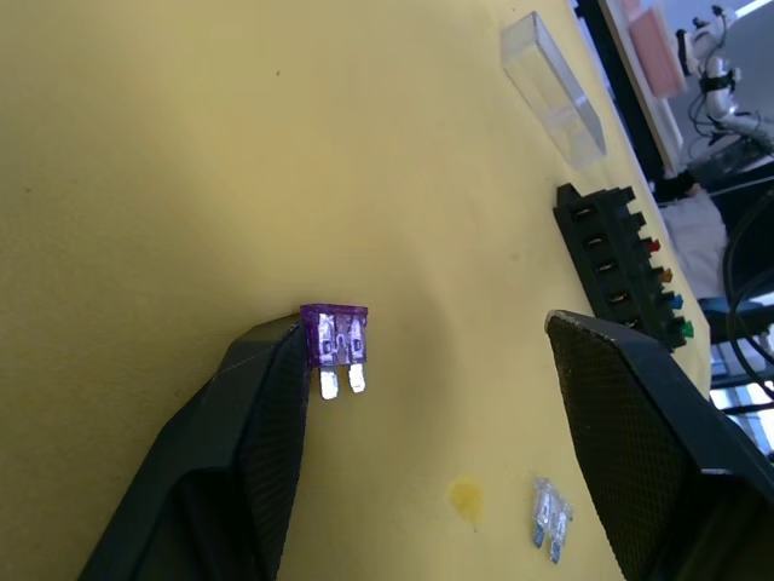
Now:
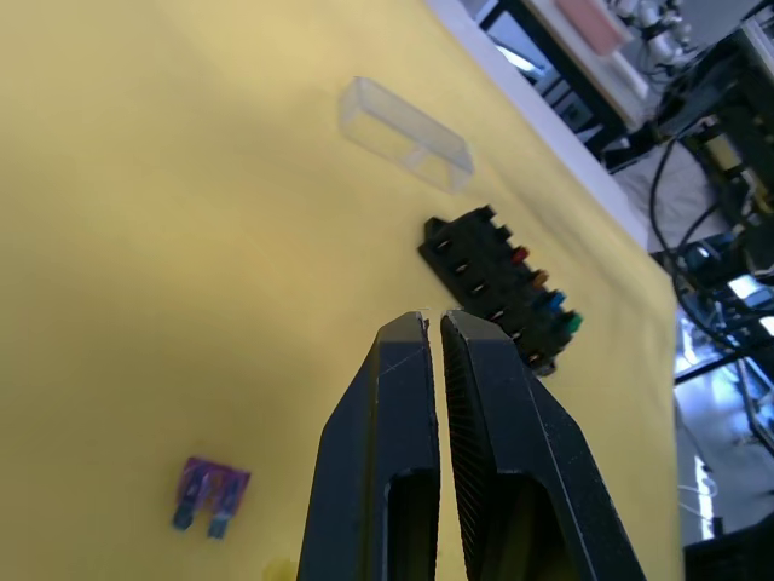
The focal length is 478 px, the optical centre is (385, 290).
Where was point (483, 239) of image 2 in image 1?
[624, 218]
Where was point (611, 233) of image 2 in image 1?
[669, 261]
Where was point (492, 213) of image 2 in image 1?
[633, 196]
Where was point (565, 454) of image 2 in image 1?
on the gripper
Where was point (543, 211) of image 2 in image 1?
hidden
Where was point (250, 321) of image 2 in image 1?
[444, 220]
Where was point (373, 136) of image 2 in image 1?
[530, 81]
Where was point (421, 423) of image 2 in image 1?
on the gripper
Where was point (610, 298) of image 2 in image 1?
hidden
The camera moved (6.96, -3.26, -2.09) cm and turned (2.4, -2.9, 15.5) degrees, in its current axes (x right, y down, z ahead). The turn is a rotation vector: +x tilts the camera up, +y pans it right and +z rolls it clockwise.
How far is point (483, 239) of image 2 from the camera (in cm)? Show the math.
In image 1: (624, 218)
Lens distortion: small
Corrected for the turn = (624, 218) rotated by (-2.4, 2.9, -15.5) degrees = (627, 171)
Disparity in x = 627 - 483 = 144 px
Pixels from centre = 627 - 385 = 242 px
Depth = (focal length × move right - pixels from centre × move ahead) / disparity = (478 × 6.96 - 242 × (-2.09)) / 144 = (3326.88 - (-505.78)) / 144 = 3832.66 / 144 = 26.6 cm
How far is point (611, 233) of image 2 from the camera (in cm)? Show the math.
In image 1: (669, 261)
Lens distortion: small
Corrected for the turn = (669, 261) rotated by (-2.4, 2.9, -15.5) degrees = (685, 200)
Disparity in x = 685 - 611 = 74 px
Pixels from centre = 685 - 385 = 300 px
Depth = (focal length × move right - pixels from centre × move ahead) / disparity = (478 × 6.96 - 300 × (-2.09)) / 74 = (3326.88 - (-627)) / 74 = 3953.88 / 74 = 53.4 cm
